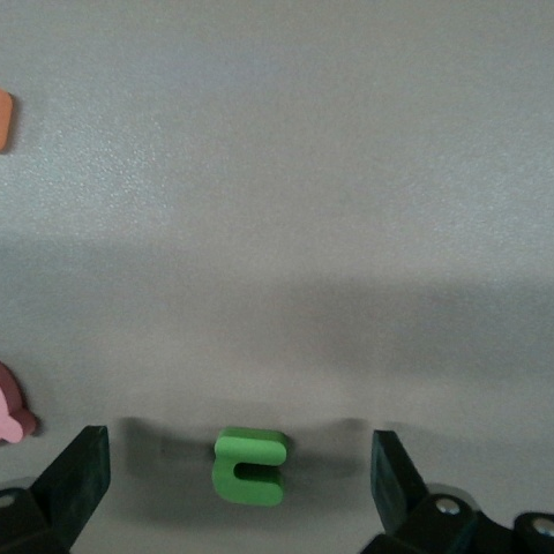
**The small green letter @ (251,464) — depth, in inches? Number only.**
6.1

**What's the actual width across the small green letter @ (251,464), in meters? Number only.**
0.024

